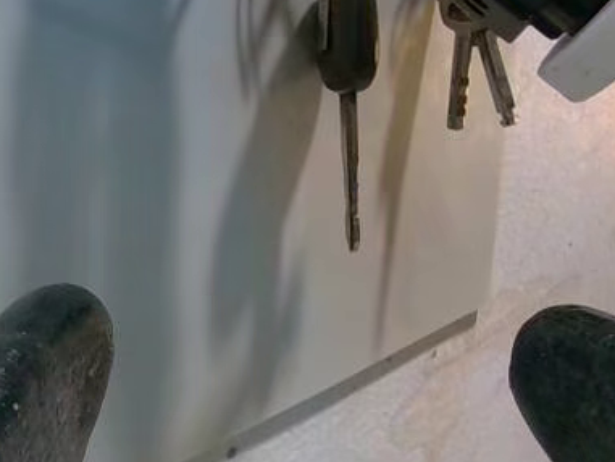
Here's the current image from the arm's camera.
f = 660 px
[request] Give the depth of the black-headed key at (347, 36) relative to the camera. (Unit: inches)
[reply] 7.3
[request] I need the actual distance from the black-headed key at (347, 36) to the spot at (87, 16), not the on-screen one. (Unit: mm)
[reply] 71
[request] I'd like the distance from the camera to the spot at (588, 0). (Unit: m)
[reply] 0.115
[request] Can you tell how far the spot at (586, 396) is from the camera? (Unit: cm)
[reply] 8.3
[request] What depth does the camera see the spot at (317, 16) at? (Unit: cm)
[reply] 19.7
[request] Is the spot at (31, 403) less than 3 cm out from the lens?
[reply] no
